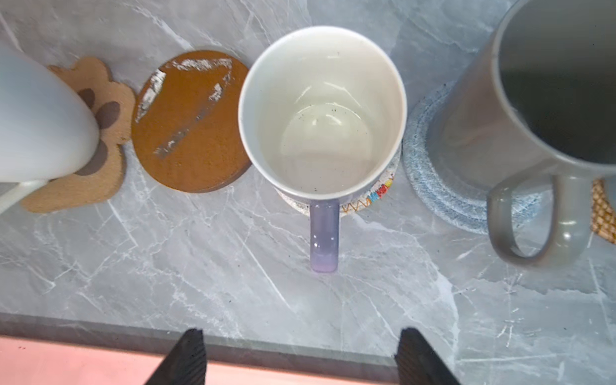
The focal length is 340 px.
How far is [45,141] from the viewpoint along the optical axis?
0.211m

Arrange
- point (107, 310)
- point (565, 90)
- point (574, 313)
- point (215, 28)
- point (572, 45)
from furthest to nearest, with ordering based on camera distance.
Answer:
1. point (215, 28)
2. point (107, 310)
3. point (574, 313)
4. point (565, 90)
5. point (572, 45)

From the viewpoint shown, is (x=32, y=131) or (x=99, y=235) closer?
(x=32, y=131)

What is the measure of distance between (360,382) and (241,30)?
0.878ft

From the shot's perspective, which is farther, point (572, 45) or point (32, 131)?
point (32, 131)

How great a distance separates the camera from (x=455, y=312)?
239 mm

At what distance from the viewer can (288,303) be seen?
0.250m

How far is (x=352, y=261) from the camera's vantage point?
0.249 metres

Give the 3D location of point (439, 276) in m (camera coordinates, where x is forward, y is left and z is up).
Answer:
(0.243, -0.092, -0.053)

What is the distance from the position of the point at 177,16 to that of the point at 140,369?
0.266 m

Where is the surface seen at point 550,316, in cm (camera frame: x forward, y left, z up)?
(23.4, -16.2, -7.6)

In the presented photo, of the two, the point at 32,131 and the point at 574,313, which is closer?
the point at 32,131

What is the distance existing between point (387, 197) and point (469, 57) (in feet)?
0.415

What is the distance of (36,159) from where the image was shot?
0.213 m

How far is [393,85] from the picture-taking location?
0.173 m

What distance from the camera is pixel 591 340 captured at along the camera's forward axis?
230 mm

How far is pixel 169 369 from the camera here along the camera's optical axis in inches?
3.20

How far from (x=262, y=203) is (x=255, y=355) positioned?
99mm

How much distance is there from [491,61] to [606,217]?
0.567 feet

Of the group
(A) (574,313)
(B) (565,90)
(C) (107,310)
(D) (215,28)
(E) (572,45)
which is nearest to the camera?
(E) (572,45)

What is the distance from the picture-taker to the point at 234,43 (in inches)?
10.98

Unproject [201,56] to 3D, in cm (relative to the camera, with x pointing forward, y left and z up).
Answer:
(26.7, 8.8, 10.6)

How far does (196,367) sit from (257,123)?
0.127 meters
